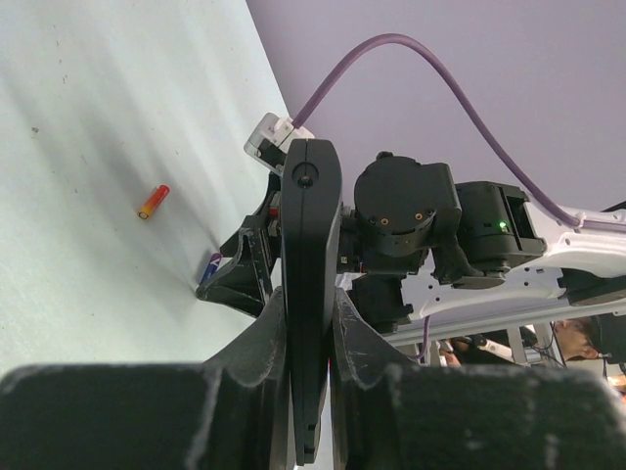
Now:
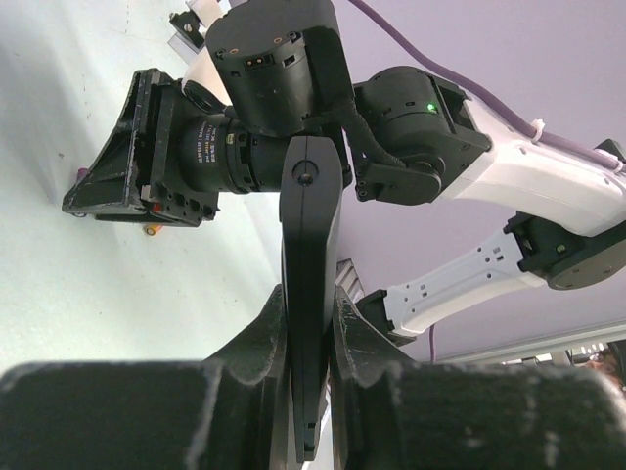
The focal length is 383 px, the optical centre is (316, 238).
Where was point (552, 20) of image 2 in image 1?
out of view
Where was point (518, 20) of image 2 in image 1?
out of view
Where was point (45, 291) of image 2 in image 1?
[29, 299]
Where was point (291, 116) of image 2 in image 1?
moved
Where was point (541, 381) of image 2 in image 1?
on the gripper
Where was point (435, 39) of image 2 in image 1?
out of view
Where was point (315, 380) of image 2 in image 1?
on the gripper
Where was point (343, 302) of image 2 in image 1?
on the gripper
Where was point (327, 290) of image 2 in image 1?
on the gripper
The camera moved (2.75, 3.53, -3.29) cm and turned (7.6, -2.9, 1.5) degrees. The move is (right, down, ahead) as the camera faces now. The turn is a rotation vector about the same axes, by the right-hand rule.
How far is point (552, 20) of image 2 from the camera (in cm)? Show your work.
Same point in image 1: out of view, so can't triangulate
Depth by eye ~ 65.0 cm
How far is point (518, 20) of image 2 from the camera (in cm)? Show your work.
Same point in image 1: out of view, so can't triangulate
Depth by eye ~ 66.6 cm
